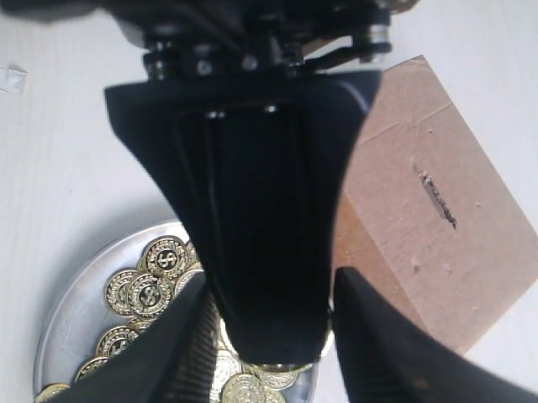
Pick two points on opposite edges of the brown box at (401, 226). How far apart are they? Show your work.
Actual size ≈ 14.1 cm
Endpoints: (340, 266), (494, 168)
Size in pixels = √((494 - 340)² + (266 - 168)²) = 183 px
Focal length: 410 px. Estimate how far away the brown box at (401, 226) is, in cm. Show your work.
Depth = focal length × actual size / size in pixels = 410 × 14.1 / 183 = 31.6 cm
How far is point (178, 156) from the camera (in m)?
0.08
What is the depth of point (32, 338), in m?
0.28
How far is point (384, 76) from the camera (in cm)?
31.3
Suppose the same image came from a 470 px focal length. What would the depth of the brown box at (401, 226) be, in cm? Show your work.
Depth = focal length × actual size / size in pixels = 470 × 14.1 / 183 = 36.2 cm
